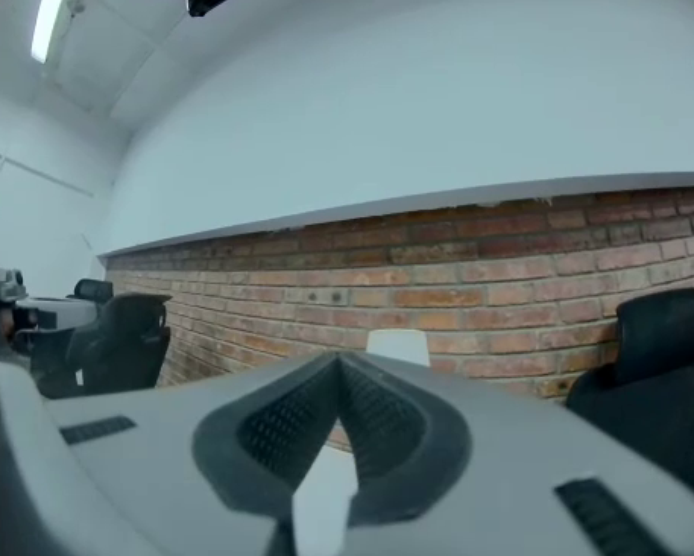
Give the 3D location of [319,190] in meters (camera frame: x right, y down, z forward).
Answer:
(-0.077, -0.247, 0.614)

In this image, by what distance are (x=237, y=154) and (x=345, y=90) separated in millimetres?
520

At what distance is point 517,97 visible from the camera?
408 mm

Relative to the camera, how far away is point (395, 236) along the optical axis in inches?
25.98

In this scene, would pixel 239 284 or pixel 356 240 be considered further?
pixel 239 284

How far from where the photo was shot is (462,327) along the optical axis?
22.16 inches

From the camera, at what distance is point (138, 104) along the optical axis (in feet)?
5.496

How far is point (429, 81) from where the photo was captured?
514 mm

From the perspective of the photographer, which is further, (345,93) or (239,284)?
(239,284)

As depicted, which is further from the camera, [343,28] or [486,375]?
[343,28]

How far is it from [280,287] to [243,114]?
854mm

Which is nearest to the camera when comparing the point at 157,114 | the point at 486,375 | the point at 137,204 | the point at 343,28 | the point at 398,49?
the point at 486,375

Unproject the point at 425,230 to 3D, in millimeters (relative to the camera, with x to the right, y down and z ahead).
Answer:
(226, -132, 625)

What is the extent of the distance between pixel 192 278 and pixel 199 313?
0.204 metres

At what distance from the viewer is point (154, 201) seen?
1158 millimetres

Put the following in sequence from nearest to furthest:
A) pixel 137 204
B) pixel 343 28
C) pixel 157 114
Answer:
1. pixel 343 28
2. pixel 137 204
3. pixel 157 114

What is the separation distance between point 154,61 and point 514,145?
303.4 centimetres

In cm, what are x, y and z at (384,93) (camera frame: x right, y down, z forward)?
(12.6, -56.8, 56.9)

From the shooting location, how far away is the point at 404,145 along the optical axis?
1.727 ft

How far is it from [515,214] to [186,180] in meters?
1.444

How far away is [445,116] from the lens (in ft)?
1.598

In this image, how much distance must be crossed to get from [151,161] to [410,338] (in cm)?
223.1

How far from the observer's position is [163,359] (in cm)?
89.4
